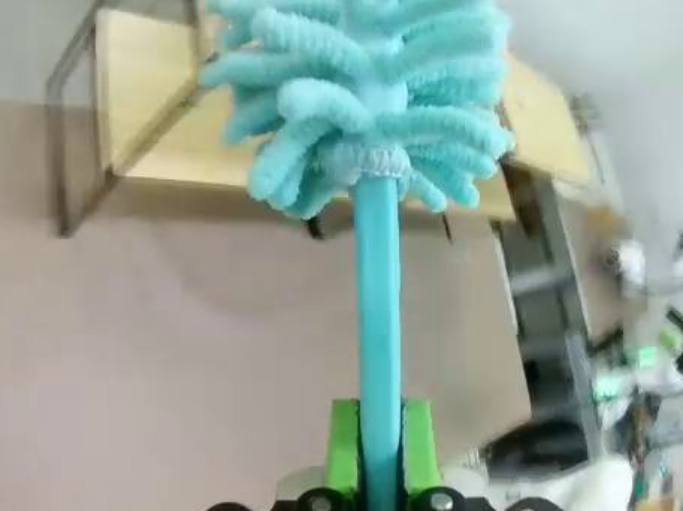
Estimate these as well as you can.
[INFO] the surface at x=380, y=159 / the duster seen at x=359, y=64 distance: 23 millimetres
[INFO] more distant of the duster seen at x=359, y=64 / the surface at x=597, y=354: the surface at x=597, y=354
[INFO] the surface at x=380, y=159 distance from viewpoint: 127 millimetres
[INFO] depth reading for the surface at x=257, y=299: 747 millimetres
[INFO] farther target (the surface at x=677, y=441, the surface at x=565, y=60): the surface at x=565, y=60
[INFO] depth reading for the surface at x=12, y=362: 487 millimetres
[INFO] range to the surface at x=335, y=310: 847 millimetres
